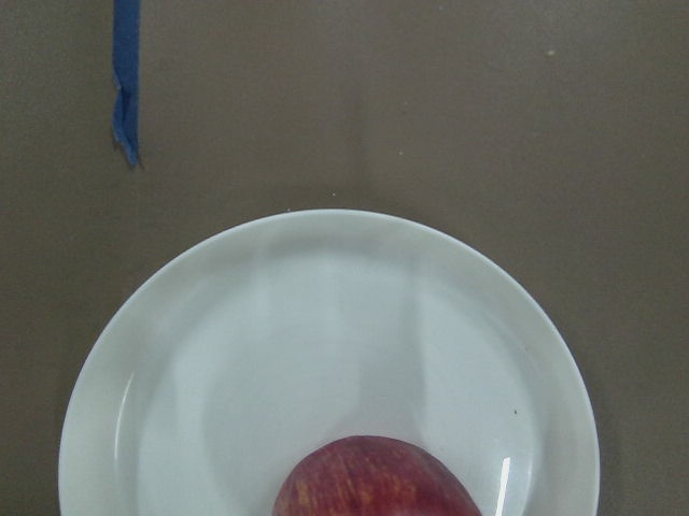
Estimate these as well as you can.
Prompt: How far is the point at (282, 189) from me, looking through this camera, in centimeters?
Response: Approximately 18.7 centimeters.

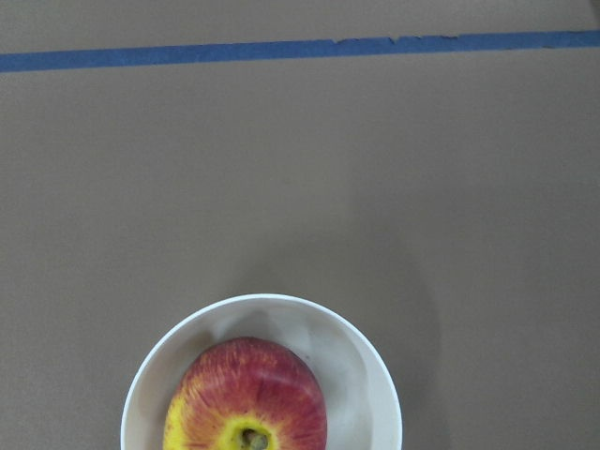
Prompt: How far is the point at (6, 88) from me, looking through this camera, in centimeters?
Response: Approximately 22.5 centimeters.

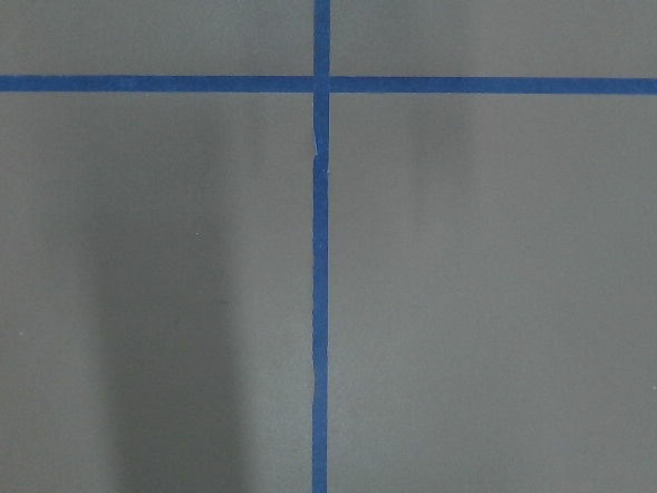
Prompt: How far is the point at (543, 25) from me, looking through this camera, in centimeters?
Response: Approximately 31.7 centimeters.

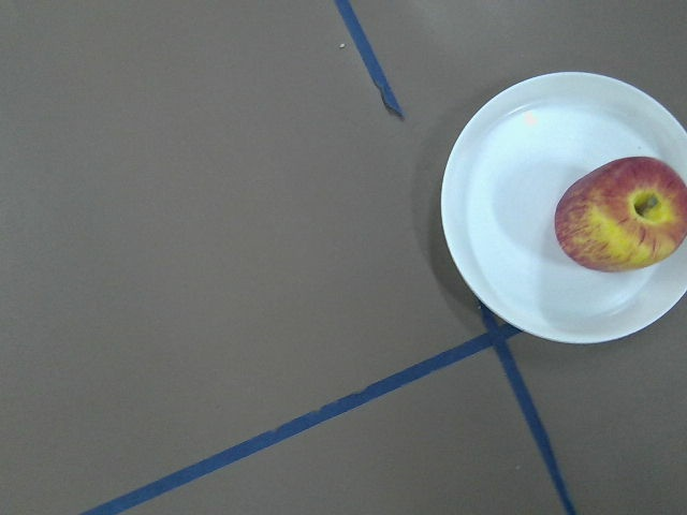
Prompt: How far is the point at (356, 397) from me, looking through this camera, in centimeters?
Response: Approximately 33.3 centimeters.

